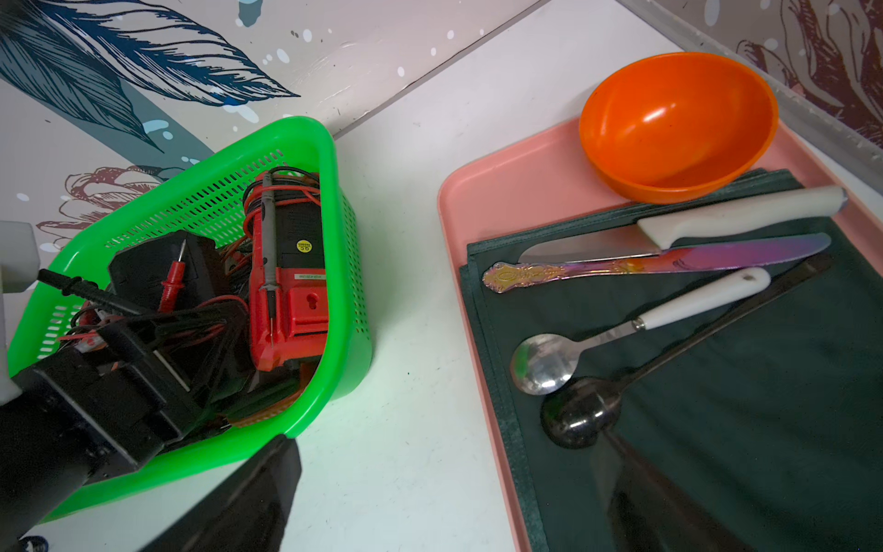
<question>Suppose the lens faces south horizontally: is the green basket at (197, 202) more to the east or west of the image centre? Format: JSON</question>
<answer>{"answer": "east"}</answer>
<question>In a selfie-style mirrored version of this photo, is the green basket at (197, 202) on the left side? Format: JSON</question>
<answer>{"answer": "no"}</answer>
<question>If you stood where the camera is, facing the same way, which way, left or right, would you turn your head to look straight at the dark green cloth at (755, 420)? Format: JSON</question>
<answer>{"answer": "right"}</answer>
